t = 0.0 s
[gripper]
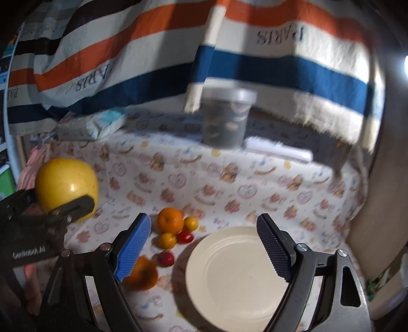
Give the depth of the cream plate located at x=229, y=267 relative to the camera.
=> 20.6 centimetres.
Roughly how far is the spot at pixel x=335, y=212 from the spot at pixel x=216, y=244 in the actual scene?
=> 27.8 centimetres.
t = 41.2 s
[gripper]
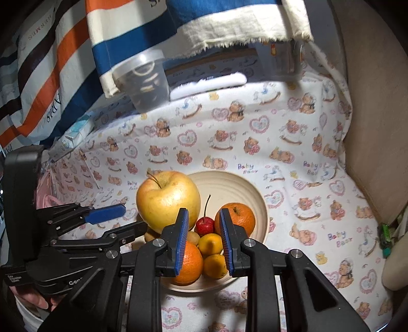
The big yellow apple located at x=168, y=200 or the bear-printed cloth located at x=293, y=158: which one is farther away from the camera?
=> The bear-printed cloth.
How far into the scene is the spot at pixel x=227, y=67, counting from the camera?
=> 30.8 centimetres.
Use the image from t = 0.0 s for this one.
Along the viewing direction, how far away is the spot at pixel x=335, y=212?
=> 25.0 centimetres.
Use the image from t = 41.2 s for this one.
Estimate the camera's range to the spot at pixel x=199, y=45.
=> 17.2 centimetres.
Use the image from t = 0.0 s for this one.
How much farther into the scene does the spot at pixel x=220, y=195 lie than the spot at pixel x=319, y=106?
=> 10.8 centimetres.
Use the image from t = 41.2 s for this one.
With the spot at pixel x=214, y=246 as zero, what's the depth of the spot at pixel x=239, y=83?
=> 5.7 centimetres.
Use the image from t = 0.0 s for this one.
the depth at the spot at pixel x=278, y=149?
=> 26.2 centimetres.
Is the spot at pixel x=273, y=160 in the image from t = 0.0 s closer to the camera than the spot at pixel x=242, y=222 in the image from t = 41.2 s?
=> No.
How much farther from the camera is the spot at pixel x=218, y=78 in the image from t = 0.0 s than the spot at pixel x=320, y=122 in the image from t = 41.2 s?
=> 6.6 centimetres.
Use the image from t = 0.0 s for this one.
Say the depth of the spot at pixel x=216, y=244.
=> 23.7 centimetres.
